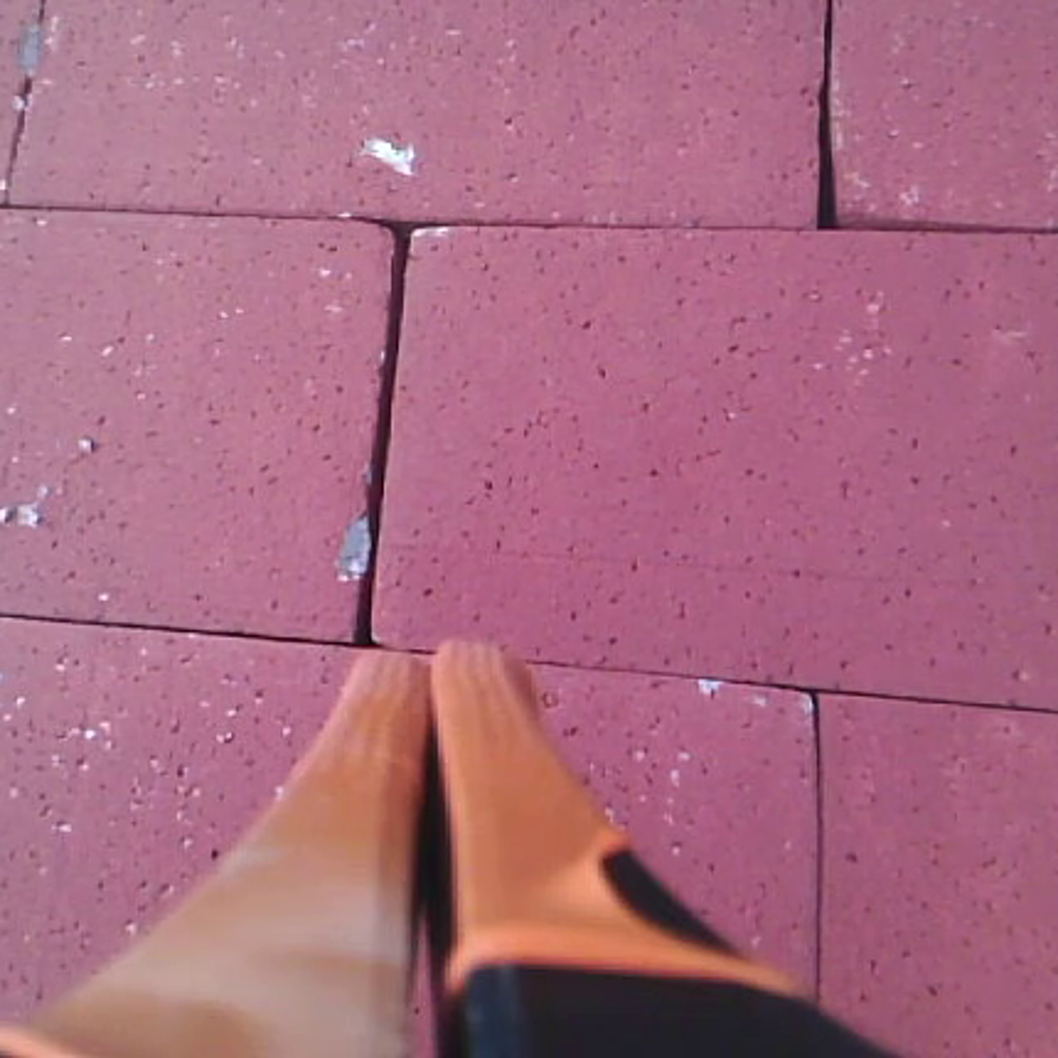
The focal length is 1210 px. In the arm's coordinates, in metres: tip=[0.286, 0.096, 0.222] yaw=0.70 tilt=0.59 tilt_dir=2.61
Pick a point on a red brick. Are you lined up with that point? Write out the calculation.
Red brick: pixel (584, 47)
Where the gripper would land: (592, 695)
Gap right in the picture ≈ -0.002 m
Gap up in the picture ≈ 0.182 m
Picture right, in the arm's axes = (cos(yaw), sin(yaw)) = (cos(0.70), sin(0.70)) = (0.765, 0.644)
Picture up, in the arm's axes = (-sin(yaw), cos(yaw)) = (-0.644, 0.765)
Move = gap right × picture right + gap up × picture up = -0.002 × (0.765, 0.644) + 0.182 × (-0.644, 0.765) = (-0.119, 0.138) m
Target = tip + move = (0.286, 0.096) + (-0.119, 0.138) = (0.167, 0.234) m
Length of the move = √((-0.119)² + 0.138²) = 0.182 m
Lined up (within 0.02 m)? 0.182 ≥ 0.02, so no
